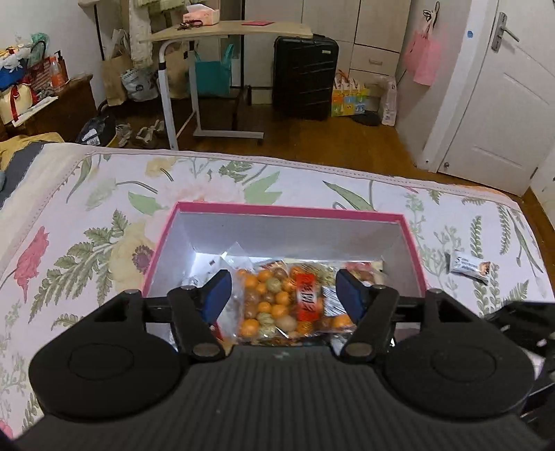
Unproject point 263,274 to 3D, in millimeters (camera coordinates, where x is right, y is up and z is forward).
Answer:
(-16, -57, 263)

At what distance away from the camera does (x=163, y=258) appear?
0.867 ft

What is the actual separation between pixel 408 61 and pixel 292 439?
1.686m

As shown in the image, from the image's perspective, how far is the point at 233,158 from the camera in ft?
1.755

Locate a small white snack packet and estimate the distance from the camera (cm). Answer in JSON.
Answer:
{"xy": [468, 266], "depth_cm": 33.9}

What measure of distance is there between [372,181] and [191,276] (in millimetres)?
386

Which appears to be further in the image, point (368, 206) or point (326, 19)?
point (326, 19)

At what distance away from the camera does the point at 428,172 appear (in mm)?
1291

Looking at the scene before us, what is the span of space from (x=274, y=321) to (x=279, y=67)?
4.605ft

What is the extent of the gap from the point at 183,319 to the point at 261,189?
1.322 feet

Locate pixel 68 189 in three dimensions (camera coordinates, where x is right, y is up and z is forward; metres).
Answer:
(-0.488, 0.066, 0.451)

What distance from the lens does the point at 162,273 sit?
0.865ft

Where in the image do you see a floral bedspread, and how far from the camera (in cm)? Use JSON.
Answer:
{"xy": [87, 243], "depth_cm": 36.3}

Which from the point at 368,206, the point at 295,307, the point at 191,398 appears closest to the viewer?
the point at 191,398

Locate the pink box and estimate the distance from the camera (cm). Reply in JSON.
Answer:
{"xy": [284, 210], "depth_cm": 30.4}

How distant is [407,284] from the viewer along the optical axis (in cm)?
26.9

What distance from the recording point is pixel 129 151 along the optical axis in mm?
544

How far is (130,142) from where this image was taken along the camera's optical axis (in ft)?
4.034

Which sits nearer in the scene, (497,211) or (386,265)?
(386,265)

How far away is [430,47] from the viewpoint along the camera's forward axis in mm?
953
